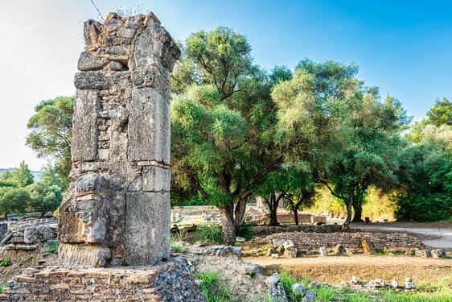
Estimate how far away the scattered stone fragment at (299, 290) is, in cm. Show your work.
Edge pixels: (291, 289), (305, 289)
Actual span ≈ 26.7 cm
Apparent span = 305 − 291 = 14 px
Focal length ≈ 310 px
Distance = focal length × actual span / apparent span = 310 × 26.7 / 14 = 591.2 cm
